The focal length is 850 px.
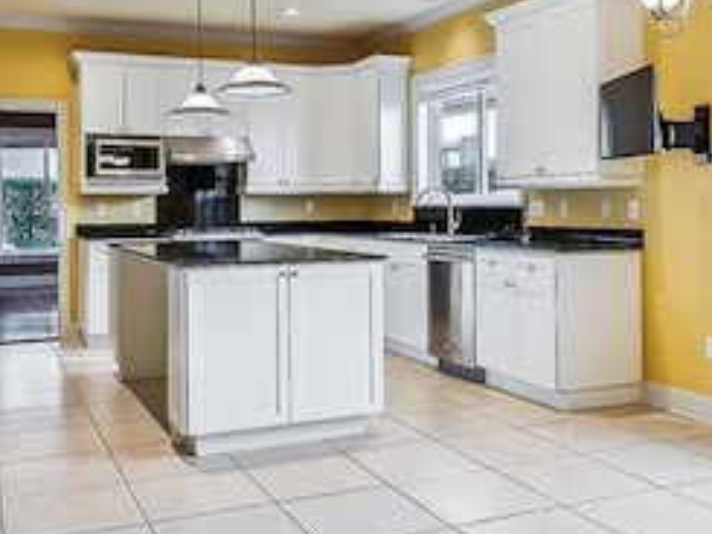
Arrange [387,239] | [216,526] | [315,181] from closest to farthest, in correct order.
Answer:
[216,526] → [387,239] → [315,181]

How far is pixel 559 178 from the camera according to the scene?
515 centimetres

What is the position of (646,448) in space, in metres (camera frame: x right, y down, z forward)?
(1.38, 0.85, 4.19)

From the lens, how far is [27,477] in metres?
3.72

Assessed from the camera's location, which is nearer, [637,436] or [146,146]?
[637,436]

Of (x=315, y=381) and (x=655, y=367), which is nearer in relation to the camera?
(x=315, y=381)

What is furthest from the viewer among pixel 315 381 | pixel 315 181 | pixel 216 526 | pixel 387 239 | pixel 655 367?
pixel 315 181

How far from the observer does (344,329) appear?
13.9 feet

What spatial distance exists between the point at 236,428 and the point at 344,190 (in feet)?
13.8

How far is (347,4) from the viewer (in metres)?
6.80

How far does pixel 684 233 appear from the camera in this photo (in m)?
4.74

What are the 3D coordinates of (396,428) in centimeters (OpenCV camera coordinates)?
(21, 84, 455)

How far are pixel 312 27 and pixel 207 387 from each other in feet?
15.4

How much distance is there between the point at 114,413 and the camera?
15.8 ft

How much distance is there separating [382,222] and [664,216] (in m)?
3.72

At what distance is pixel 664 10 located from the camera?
2860 mm

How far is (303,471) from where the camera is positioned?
12.6 feet

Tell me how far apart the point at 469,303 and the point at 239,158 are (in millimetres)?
2770

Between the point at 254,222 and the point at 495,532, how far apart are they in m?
5.29

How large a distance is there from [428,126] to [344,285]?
3570 mm

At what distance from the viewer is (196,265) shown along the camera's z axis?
3944 millimetres

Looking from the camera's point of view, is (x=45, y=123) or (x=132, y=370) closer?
(x=132, y=370)

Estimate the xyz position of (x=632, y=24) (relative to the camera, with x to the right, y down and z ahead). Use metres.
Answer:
(1.59, -1.42, 4.88)
